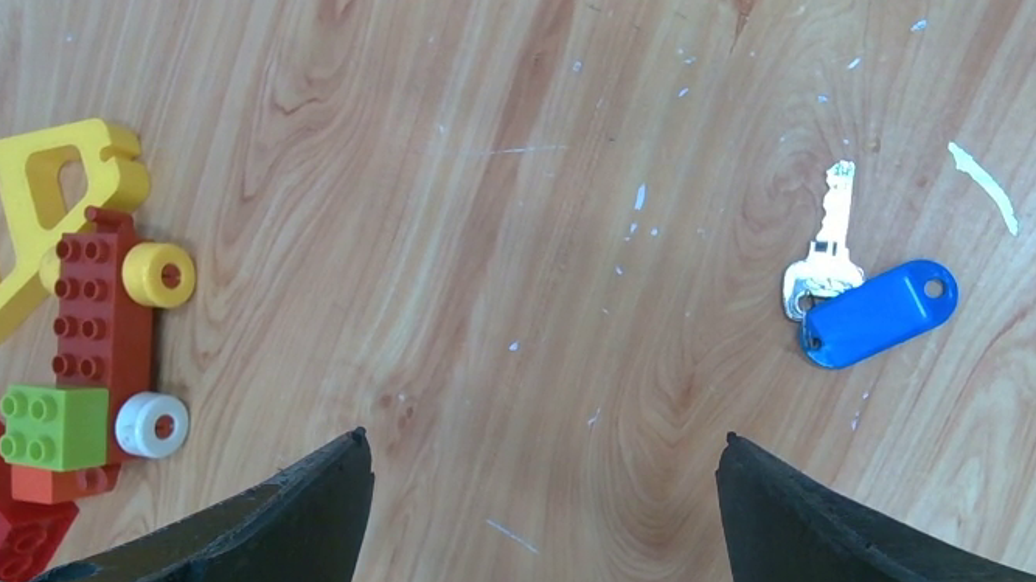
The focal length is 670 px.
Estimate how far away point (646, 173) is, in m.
0.23
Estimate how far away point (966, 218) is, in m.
0.21
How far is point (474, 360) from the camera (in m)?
0.26
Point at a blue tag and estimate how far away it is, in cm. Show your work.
Position in the image: (884, 312)
Edges: (805, 348), (954, 279)
Size in pixels = sqrt((954 - 805)^2 + (348 - 279)^2) = 164 px
Real size ≈ 4.8 cm
Distance = focal length * real size / size in pixels = 670 * 4.8 / 164 = 19.6 cm
